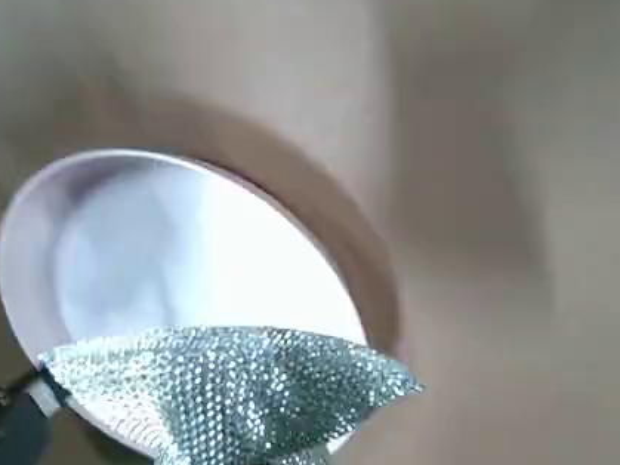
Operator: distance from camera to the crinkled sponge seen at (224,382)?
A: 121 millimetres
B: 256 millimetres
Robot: A
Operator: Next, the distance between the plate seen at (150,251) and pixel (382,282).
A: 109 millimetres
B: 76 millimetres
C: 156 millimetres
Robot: A
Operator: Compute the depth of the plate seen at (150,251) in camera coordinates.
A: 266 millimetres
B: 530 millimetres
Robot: A
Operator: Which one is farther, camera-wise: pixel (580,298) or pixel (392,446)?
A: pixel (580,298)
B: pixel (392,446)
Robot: B
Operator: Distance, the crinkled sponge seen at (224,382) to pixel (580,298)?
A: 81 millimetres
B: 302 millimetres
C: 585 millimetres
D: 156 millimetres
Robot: D
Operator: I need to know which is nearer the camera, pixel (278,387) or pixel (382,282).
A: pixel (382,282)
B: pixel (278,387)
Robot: B
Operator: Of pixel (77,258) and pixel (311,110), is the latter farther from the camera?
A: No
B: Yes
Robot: A
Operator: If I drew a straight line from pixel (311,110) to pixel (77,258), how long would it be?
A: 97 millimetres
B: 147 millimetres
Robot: B
